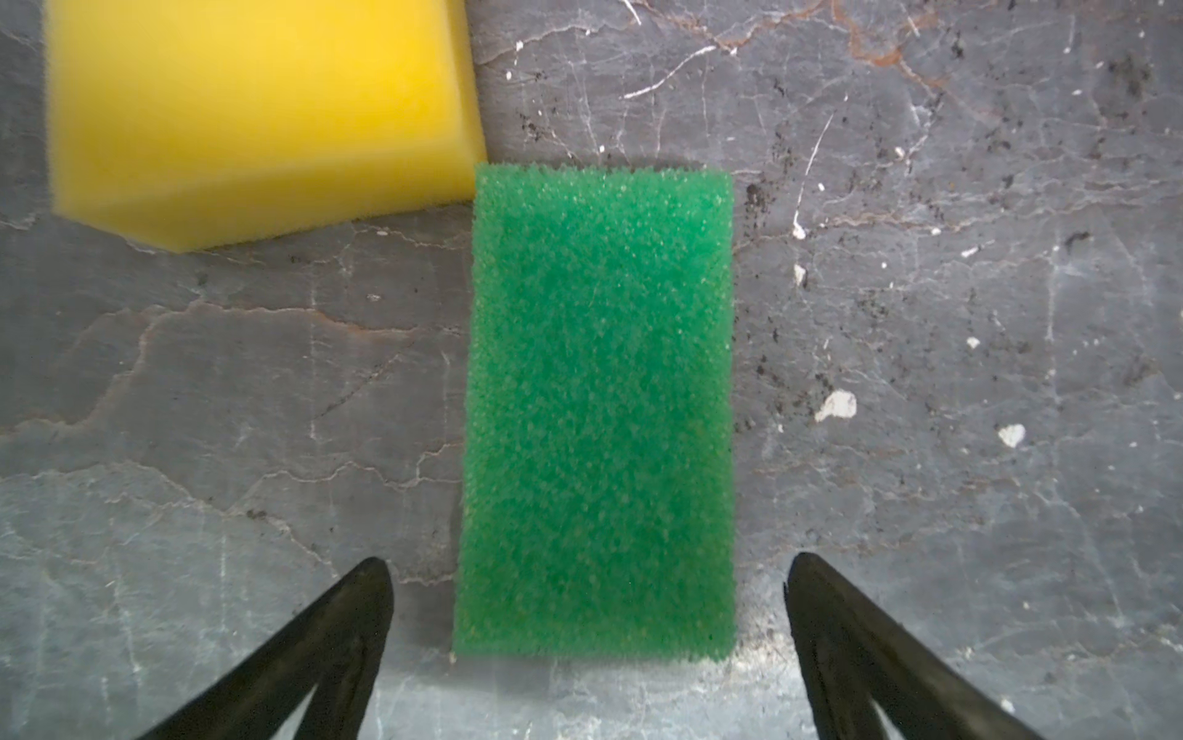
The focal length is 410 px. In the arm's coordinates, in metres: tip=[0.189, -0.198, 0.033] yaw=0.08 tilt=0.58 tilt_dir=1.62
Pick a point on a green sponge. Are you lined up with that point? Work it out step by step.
Green sponge: at (597, 458)
Going straight down, the gripper lands at: (586, 579)
Error right in the picture ≈ 0.003 m
Error up in the picture ≈ 0.028 m
Picture right, in the arm's axes = (cos(yaw), sin(yaw)) = (cos(0.08), sin(0.08)) = (0.997, 0.080)
Picture up, in the arm's axes = (-sin(yaw), cos(yaw)) = (-0.080, 0.997)
Move = error right × picture right + error up × picture up = 0.003 × (0.997, 0.080) + 0.028 × (-0.080, 0.997) = (0.001, 0.028) m
Goal = tip + move = (0.189, -0.198) + (0.001, 0.028) = (0.190, -0.170) m
Length of the move = √(0.001² + 0.028²) = 0.028 m
Lined up (within 0.02 m)? 0.028 ≥ 0.02, so no
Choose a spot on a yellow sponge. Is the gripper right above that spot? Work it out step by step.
Yellow sponge: at (244, 119)
Going straight down, the gripper lands at: (586, 579)
Error right in the picture ≈ -0.082 m
Error up in the picture ≈ 0.104 m
Picture right, in the arm's axes = (cos(yaw), sin(yaw)) = (cos(0.08), sin(0.08)) = (0.997, 0.080)
Picture up, in the arm's axes = (-sin(yaw), cos(yaw)) = (-0.080, 0.997)
Move = error right × picture right + error up × picture up = -0.082 × (0.997, 0.080) + 0.104 × (-0.080, 0.997) = (-0.090, 0.097) m
Goal = tip + move = (0.189, -0.198) + (-0.090, 0.097) = (0.099, -0.101) m
Length of the move = √((-0.090)² + 0.097²) = 0.132 m
Lined up (within 0.02 m)? 0.132 ≥ 0.02, so no
